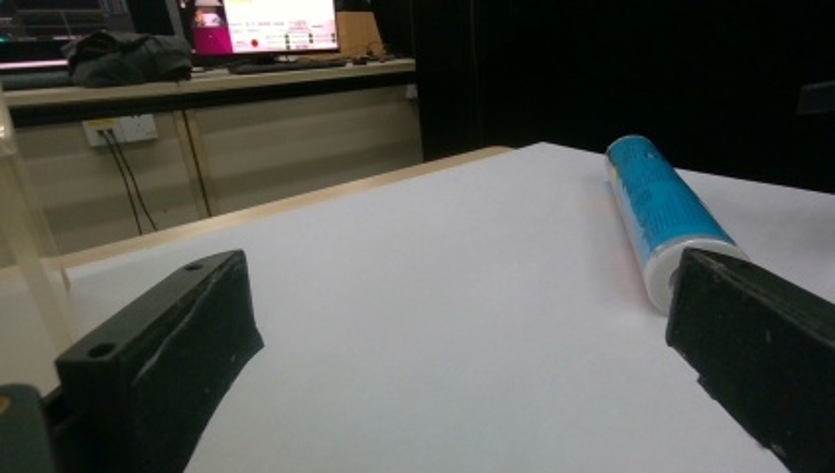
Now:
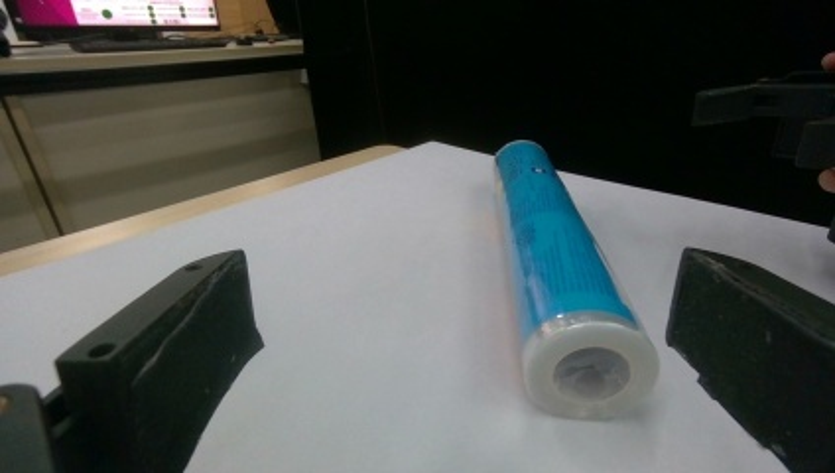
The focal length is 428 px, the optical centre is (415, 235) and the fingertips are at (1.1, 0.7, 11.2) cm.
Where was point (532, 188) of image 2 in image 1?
[646, 167]
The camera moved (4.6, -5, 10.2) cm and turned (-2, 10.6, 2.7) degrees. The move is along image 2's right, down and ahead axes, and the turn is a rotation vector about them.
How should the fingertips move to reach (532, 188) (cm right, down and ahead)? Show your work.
Match in image 1: (646, 167)
Lens distortion: small
Without the rotation = (646, 167) rotated by (2, -10.6, -2.7) degrees = (550, 149)
Shift in y = 149 - 188 = -39 px
Pixels from centre = 149 - 235 = -86 px
Depth = (focal length · move down - pixels from centre · move ahead) / shift = (428 · (-5) - (-86) · 10.2) / (-39) = (-2140 - (-877.2)) / (-39) = -1262.8 / (-39) = 32.4 cm
Right of the camera = (x - centre x) · depth / focal length = (532 - 415) · 32.4 / 428 = 8.9 cm
Down from the camera = (y - centre y) · depth / focal length = (188 - 235) · 32.4 / 428 = -3.6 cm
From the fingertips = (right, down, depth) - fingertips = (8.9, -3.6, 32.4) - (1.1, 0.7, 11.2) = (7.8, -4.3, 21.2) cm
Would the fingertips close on that exact spot? no
